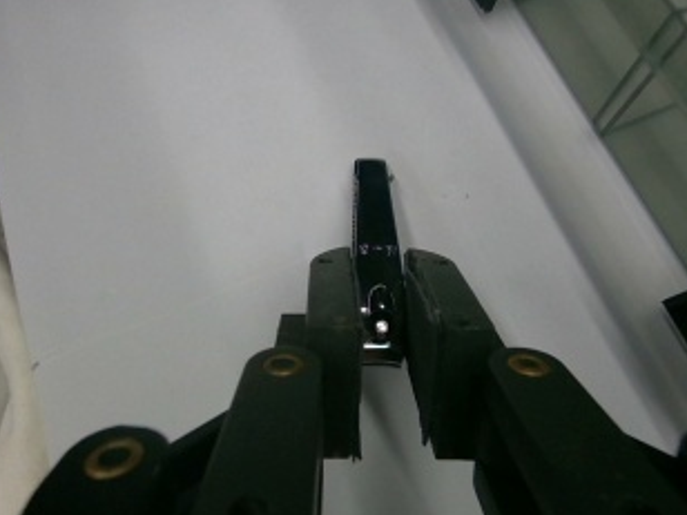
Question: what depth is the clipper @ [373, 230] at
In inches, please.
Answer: 4.0 inches from the camera.

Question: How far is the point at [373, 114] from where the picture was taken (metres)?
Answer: Looks like 0.139 metres.

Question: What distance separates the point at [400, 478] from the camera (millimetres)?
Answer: 112 millimetres or so.

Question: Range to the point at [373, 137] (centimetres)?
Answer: Approximately 13.7 centimetres.

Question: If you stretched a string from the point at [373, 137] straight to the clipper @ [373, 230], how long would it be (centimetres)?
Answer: It's about 4.5 centimetres.

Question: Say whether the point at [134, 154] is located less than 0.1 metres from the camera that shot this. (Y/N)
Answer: N

